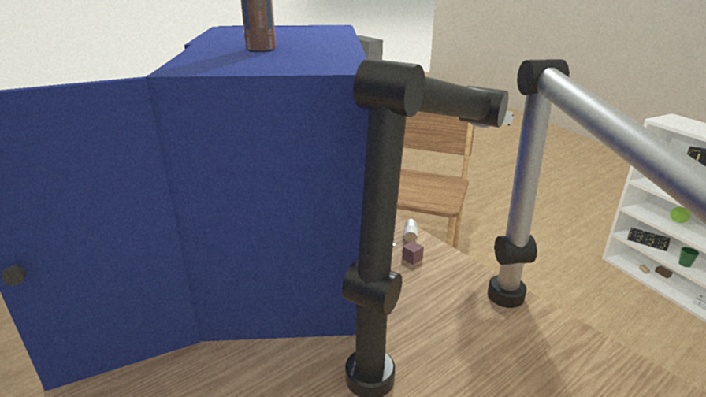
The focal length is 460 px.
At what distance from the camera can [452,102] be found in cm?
66.0

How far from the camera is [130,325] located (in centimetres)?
76.8

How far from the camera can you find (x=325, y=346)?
2.760 ft

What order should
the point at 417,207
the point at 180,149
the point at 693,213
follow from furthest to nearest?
the point at 417,207
the point at 180,149
the point at 693,213

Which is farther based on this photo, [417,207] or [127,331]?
[417,207]

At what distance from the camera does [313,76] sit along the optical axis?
63.6 cm

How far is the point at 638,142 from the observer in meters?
0.54

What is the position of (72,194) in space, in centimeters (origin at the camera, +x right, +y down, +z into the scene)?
(-39.1, -0.5, 64.2)

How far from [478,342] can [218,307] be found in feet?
1.57

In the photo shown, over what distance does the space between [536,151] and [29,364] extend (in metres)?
2.17

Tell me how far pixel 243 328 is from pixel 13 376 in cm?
164.2

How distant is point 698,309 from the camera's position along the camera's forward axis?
2.21m

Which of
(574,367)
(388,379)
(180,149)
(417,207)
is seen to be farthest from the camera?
(417,207)

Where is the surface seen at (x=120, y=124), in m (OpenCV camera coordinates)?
(-0.319, -0.101, 0.630)

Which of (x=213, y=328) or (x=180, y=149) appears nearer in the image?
(x=180, y=149)

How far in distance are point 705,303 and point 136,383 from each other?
252.2cm

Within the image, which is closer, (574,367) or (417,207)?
(574,367)

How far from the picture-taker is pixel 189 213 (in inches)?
28.57

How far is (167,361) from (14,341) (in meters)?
1.74

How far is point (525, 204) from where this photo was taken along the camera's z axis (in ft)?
2.77

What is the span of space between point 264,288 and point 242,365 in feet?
0.46

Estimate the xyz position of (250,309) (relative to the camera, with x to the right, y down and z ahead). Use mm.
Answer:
(-183, 198, 823)

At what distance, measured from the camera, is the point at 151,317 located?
77.9 cm
